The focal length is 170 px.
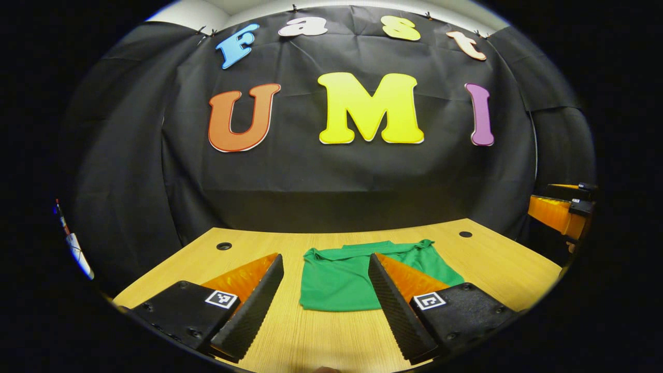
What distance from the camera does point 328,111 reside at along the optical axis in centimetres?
45.4

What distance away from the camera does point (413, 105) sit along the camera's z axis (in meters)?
0.452

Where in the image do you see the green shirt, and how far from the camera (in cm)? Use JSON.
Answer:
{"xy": [339, 277], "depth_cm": 33.9}

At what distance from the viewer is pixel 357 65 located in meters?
0.409

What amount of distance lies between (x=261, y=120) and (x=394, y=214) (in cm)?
57.1

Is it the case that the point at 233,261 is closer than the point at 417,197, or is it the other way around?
the point at 233,261

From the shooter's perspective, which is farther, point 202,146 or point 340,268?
point 202,146

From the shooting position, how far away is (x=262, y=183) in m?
0.508

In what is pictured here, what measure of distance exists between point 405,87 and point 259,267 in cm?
64.4

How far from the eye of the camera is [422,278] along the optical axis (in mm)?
83

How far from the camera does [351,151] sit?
489 millimetres

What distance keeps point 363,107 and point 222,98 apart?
521 mm

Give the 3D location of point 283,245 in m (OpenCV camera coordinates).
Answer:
(-0.151, 0.208, 0.491)

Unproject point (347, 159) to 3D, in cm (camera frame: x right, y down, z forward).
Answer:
(5.3, -10.0, 49.5)

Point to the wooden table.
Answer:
(497, 259)

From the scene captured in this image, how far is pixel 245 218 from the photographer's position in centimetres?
54.6

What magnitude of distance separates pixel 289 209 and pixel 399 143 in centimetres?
43.3

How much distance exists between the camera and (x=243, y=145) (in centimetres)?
48.1
